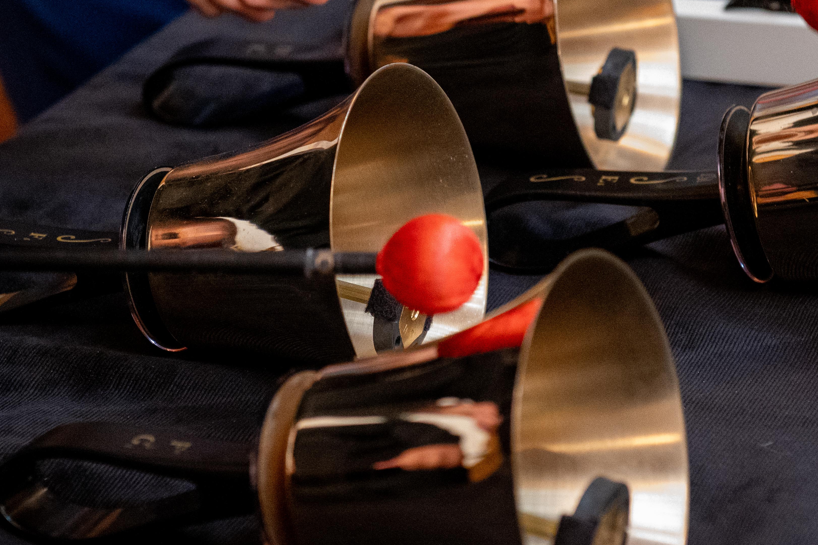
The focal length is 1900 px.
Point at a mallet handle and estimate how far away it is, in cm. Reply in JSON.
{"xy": [79, 260], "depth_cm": 62.8}
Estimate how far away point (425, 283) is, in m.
0.600
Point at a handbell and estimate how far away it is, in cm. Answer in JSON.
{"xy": [442, 470], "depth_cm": 57.5}
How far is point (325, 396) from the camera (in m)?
0.610
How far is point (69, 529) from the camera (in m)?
0.646
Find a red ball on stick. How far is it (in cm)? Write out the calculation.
Location: (431, 264)
Endpoints: (378, 274), (482, 254)
Size in pixels = sqrt((482 - 378)^2 + (274 - 254)^2) = 106 px
Physical size ≈ 3.3 cm
Depth = focal length * physical size / size in pixels = 1900 * 3.3 / 106 = 59.2 cm
